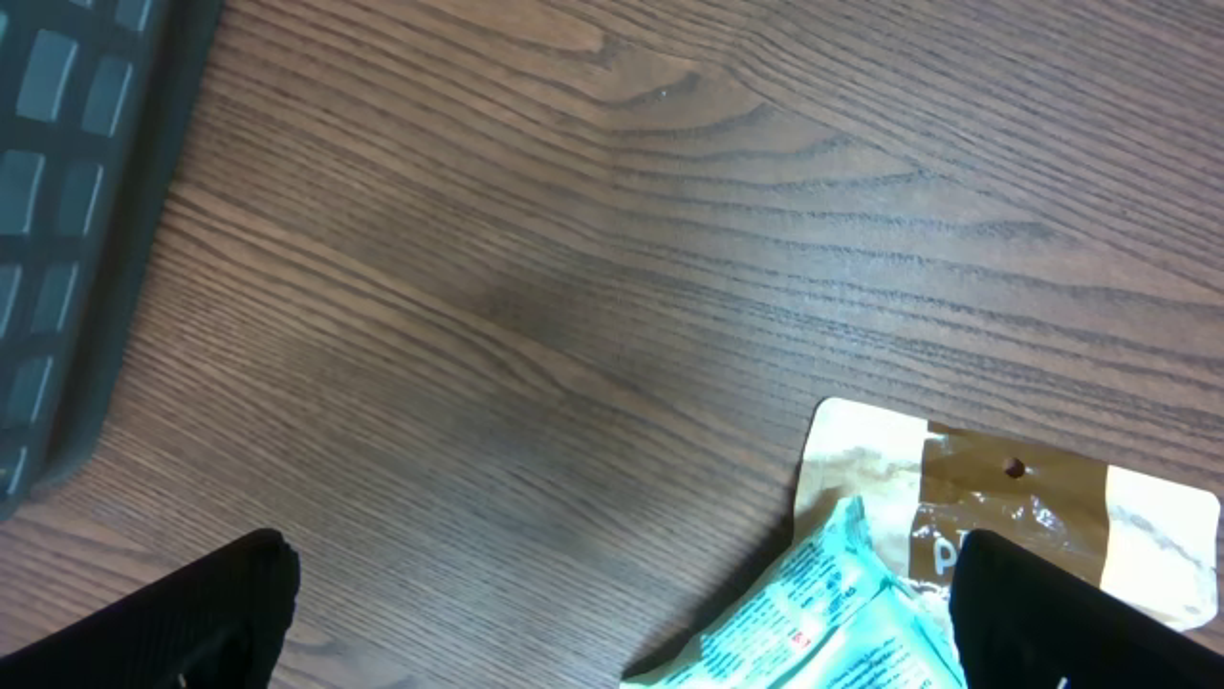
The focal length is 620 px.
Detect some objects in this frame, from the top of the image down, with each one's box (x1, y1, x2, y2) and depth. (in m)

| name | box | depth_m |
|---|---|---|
| dark gray plastic basket | [0, 0, 222, 519] | 0.205 |
| white and brown card | [794, 398, 1220, 630] | 0.237 |
| teal plastic packet | [620, 498, 966, 689] | 0.222 |

